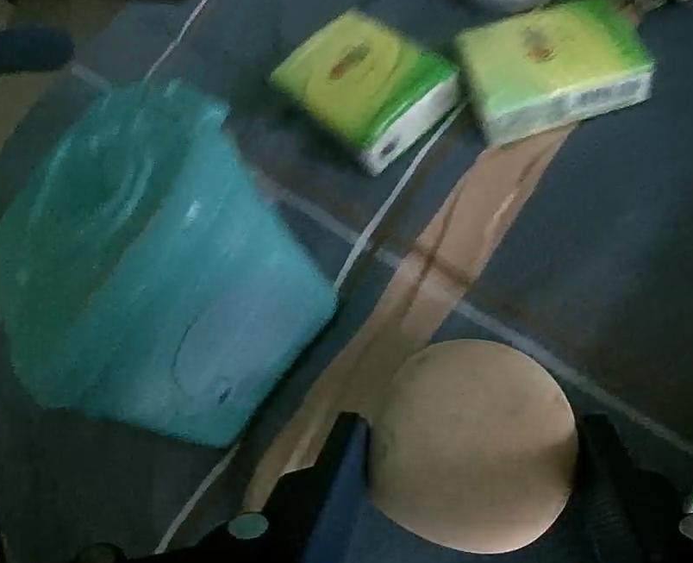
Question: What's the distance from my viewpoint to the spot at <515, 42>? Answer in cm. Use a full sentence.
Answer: The camera sees the spot at <515, 42> at a depth of 17.5 cm.

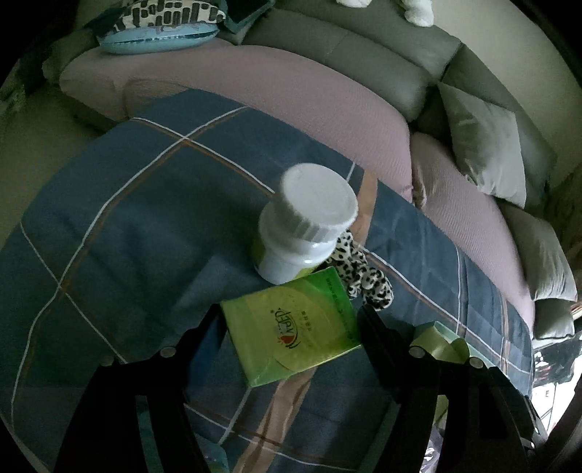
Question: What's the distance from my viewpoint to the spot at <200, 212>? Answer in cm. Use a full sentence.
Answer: The camera sees the spot at <200, 212> at a depth of 19.6 cm.

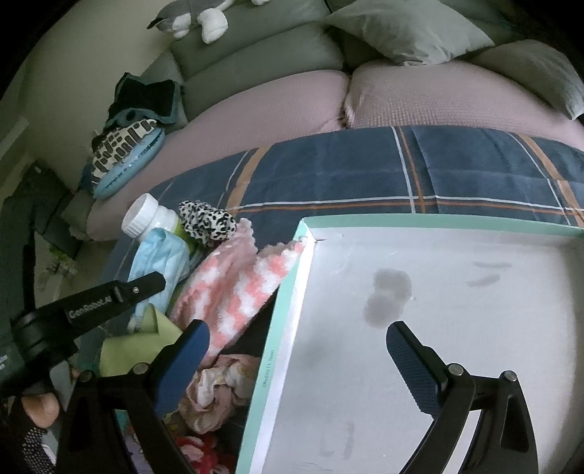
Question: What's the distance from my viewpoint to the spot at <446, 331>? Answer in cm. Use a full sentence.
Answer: The camera sees the spot at <446, 331> at a depth of 12.0 cm.

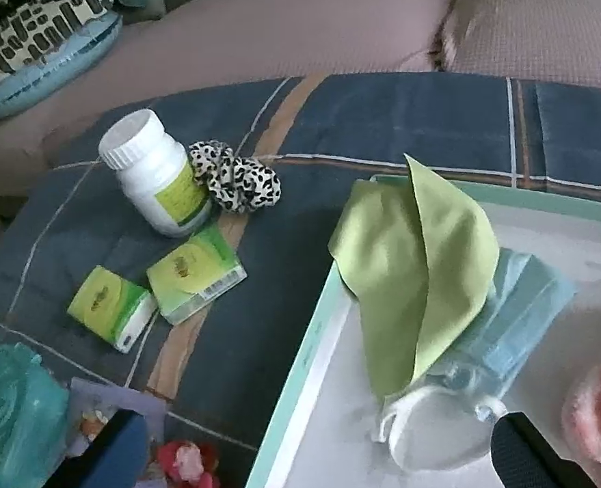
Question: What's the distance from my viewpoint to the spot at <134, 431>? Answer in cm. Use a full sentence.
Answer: The camera sees the spot at <134, 431> at a depth of 9.0 cm.

